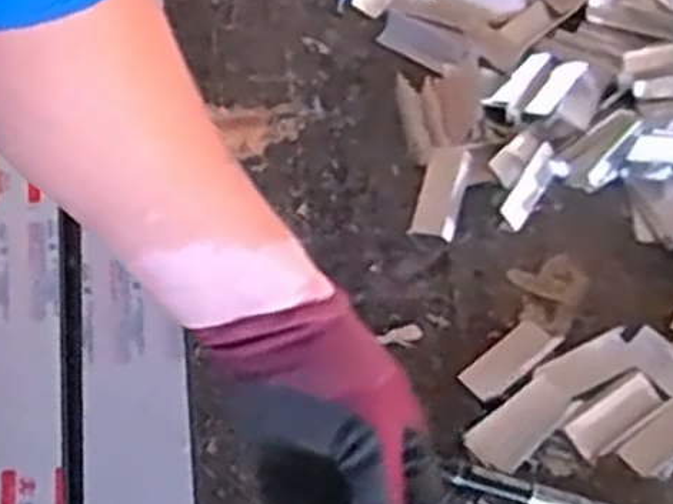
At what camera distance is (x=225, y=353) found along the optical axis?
20.27 inches

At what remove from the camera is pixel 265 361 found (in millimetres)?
509

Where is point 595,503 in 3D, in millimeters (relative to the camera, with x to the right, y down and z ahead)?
(156, 161, 704)

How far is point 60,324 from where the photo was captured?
2.261ft

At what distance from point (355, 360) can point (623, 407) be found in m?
0.291

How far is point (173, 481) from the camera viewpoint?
25.32 inches

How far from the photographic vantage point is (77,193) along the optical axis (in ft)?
1.532

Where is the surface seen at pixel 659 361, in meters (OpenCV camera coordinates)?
(0.205, 0.074, 0.750)

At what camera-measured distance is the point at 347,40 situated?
2.814 feet

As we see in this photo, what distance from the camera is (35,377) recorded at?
0.670 m

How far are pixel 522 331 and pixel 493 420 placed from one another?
2.84 inches

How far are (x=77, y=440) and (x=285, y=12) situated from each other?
1.369 feet

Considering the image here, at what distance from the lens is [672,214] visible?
0.807 metres

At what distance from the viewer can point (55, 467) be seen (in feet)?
2.099

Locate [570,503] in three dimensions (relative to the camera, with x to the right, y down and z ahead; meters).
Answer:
(0.141, 0.161, 0.701)

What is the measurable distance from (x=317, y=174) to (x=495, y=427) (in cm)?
22.9
